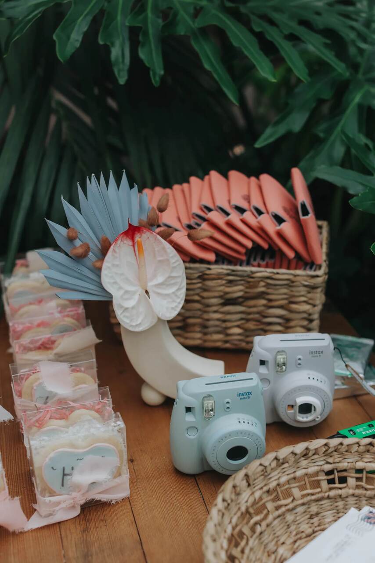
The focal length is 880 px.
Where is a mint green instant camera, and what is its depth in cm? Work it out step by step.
Location: (218, 424)
Edges: (182, 471), (254, 373)
Size in the image = √((254 − 182)² + (471 − 373)²) = 122 px
Physical size ≈ 14.6 cm
Distance = focal length × physical size / size in the image = 880 × 14.6 / 122 = 105.3 cm
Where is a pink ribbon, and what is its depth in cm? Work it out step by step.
Location: (75, 502)
Edges: (23, 528), (128, 483)
Size in the image = √((128 − 23)² + (528 − 483)²) = 114 px
Physical size ≈ 13.3 cm
Distance = focal length × physical size / size in the image = 880 × 13.3 / 114 = 102.7 cm
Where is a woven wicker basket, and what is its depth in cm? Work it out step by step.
Location: (248, 302)
Edges: (114, 331), (324, 285)
Size in the image = √((324 − 114)² + (331 − 285)²) = 215 px
Physical size ≈ 30.8 cm
Distance = focal length × physical size / size in the image = 880 × 30.8 / 215 = 126.1 cm
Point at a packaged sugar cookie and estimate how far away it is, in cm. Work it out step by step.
Location: (79, 466)
Edges: (35, 493), (125, 438)
Size in the image = √((125 − 35)² + (493 − 438)²) = 105 px
Physical size ≈ 12.2 cm
Distance = focal length × physical size / size in the image = 880 × 12.2 / 105 = 102.2 cm
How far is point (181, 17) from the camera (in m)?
1.293
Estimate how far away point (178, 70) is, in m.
1.552
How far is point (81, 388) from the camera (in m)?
1.115
